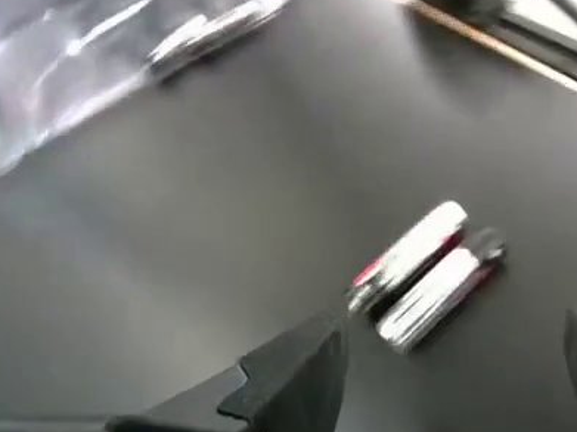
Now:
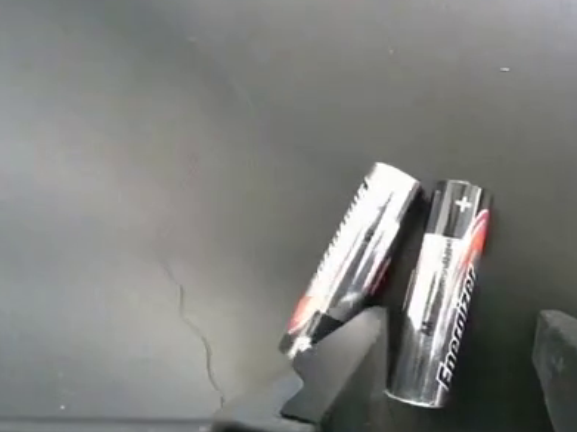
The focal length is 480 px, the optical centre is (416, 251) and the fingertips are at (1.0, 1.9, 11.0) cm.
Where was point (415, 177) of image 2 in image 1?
[467, 216]
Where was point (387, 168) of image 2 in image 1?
[453, 205]
